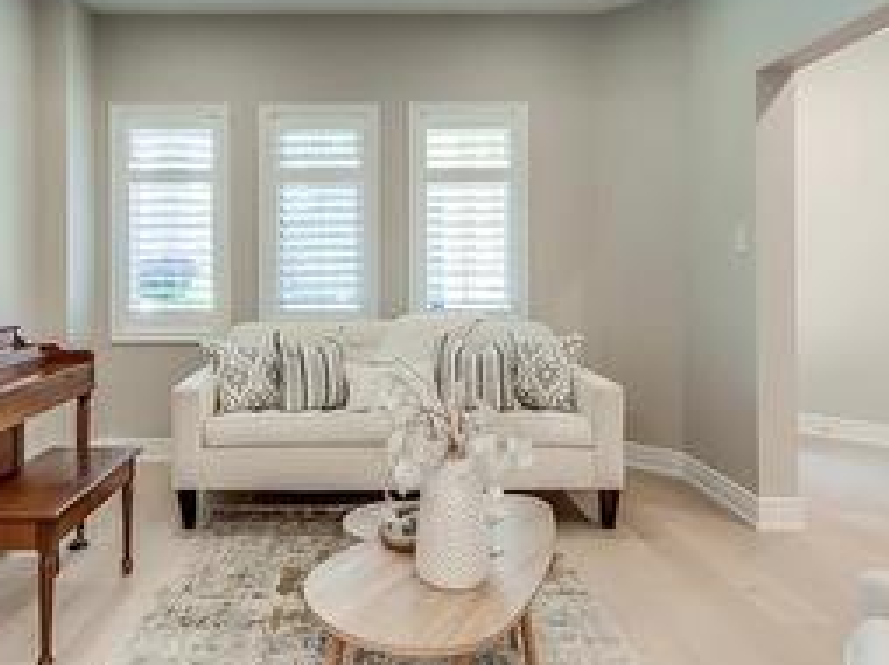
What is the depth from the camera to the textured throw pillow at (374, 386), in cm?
396.1
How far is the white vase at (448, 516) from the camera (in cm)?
189.8
